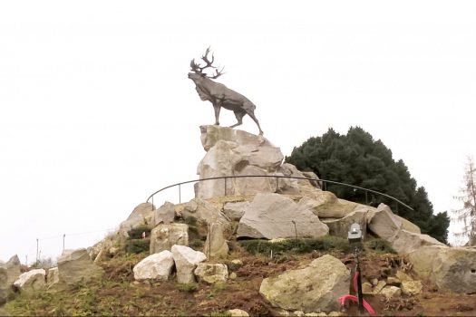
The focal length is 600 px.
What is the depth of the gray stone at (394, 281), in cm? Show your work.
Edges: (386, 280), (401, 282)
Real size ≈ 30.7 cm
Size in the image = √((401 − 386)² + (282 − 280)²) = 15 px
Depth = focal length × real size ÷ size in the image = 600 × 30.7 ÷ 15 = 1228.0 cm
